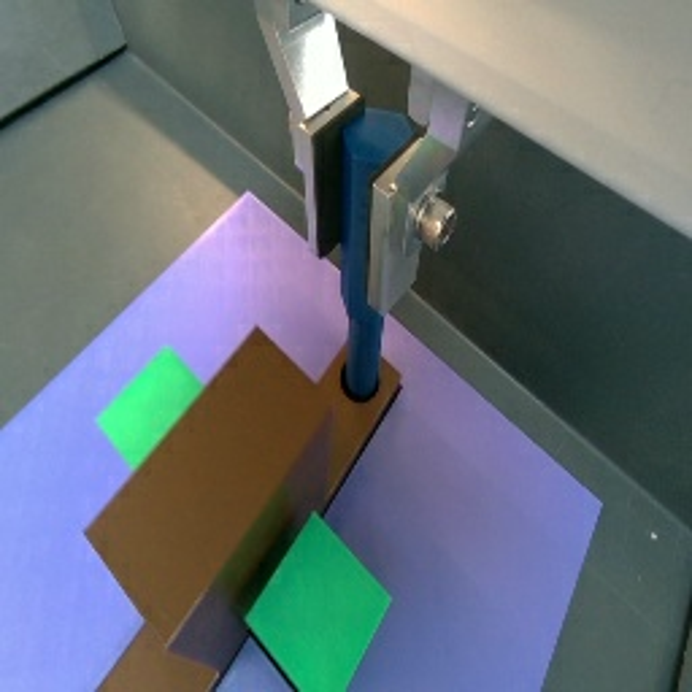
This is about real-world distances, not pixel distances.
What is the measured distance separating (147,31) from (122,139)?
0.082 meters

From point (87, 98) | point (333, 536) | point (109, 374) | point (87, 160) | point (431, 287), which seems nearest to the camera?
point (333, 536)

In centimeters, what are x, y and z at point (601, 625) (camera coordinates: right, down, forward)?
(14.1, 11.3, 22.4)

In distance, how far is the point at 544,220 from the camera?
0.766 ft

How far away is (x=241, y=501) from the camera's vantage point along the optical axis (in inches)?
4.11

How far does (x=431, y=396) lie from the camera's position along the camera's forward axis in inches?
8.31

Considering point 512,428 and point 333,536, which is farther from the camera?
point 512,428

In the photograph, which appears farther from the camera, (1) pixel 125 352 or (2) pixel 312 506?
(1) pixel 125 352

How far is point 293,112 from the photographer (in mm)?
123

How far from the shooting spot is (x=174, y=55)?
358 mm

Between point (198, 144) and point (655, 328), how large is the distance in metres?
0.335

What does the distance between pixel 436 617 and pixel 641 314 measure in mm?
163

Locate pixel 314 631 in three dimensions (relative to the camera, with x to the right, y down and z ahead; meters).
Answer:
(-0.007, 0.060, 0.117)

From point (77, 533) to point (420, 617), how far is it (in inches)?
5.65

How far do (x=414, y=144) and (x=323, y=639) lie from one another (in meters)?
0.105

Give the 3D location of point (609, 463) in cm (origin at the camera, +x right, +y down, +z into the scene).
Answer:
(17.0, 5.5, 26.2)

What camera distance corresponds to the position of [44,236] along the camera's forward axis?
30.2 centimetres

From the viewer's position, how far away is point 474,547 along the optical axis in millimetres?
182

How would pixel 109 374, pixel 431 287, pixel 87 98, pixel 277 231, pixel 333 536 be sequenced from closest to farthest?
pixel 333 536, pixel 109 374, pixel 277 231, pixel 431 287, pixel 87 98

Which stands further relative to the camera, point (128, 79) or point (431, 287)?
point (128, 79)

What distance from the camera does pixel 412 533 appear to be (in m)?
0.183

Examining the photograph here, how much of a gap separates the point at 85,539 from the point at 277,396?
0.378 feet

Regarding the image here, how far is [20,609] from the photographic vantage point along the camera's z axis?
0.527ft
